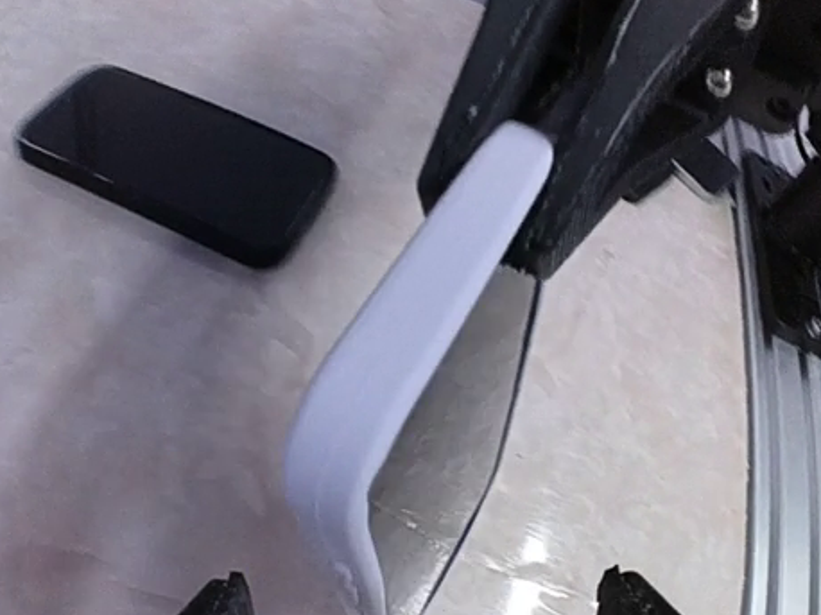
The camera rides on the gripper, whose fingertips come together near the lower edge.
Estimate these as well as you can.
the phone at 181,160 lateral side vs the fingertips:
left
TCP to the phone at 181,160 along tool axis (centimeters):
21
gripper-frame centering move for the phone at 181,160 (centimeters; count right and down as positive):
-11, -2
